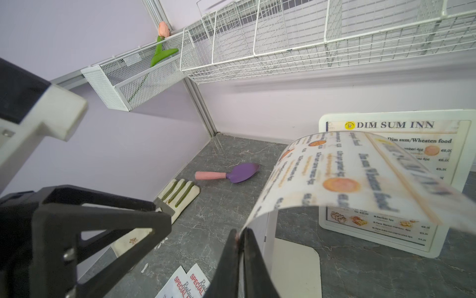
> In order to align with the purple trowel @ (243,171), should the arm translate left or right? Answer in a sentence.
To reach the purple trowel @ (243,171), the hand has to go right.
> If we only count the gripper's forward direction, how far is the purple trowel @ (243,171) from the fingertips, in inches? Answer in a sentence.
Depth-wise, along the approach, the purple trowel @ (243,171) lies in front of the fingers by 14.8 inches.
